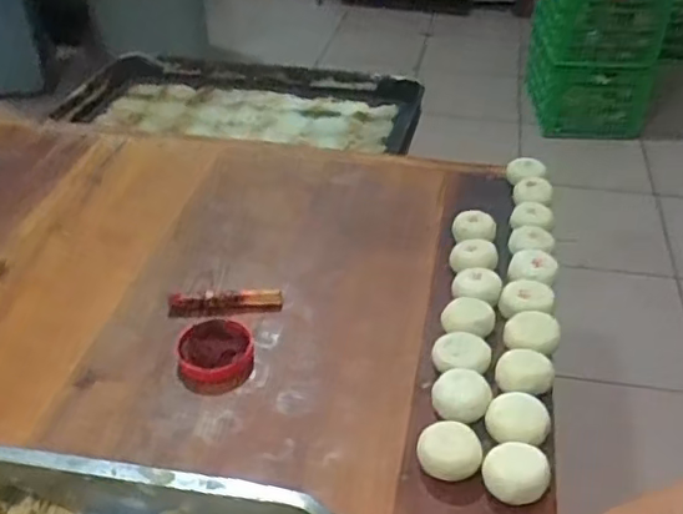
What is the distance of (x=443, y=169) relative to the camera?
905mm

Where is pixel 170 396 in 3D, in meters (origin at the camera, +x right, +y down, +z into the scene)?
(-0.148, 0.121, 0.620)

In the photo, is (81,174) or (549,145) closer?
(81,174)

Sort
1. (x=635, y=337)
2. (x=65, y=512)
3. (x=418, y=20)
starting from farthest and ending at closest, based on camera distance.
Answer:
(x=418, y=20) → (x=635, y=337) → (x=65, y=512)

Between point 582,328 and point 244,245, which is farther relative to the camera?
point 582,328

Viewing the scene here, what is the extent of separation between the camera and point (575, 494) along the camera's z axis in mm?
1529

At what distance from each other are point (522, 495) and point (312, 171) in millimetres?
505

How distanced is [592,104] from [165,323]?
1727 mm

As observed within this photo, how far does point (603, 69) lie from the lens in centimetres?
200.3

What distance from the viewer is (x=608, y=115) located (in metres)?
2.109

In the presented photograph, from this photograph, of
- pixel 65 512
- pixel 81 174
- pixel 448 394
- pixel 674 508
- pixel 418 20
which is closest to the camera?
pixel 674 508

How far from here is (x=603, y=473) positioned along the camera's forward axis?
151.8 cm

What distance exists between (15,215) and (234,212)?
9.76 inches

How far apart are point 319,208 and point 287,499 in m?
0.432

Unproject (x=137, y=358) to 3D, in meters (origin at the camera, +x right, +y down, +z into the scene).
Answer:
(-0.187, 0.094, 0.660)

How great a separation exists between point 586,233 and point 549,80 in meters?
0.466

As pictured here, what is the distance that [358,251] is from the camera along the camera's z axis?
0.798 m

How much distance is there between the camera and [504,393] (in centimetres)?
59.1

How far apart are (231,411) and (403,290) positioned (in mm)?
240

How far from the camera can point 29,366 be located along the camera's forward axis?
655 mm

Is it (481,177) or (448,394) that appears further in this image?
(481,177)

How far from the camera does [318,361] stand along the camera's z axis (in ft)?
2.164

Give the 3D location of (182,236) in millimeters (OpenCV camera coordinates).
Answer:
(-174, -22, 792)
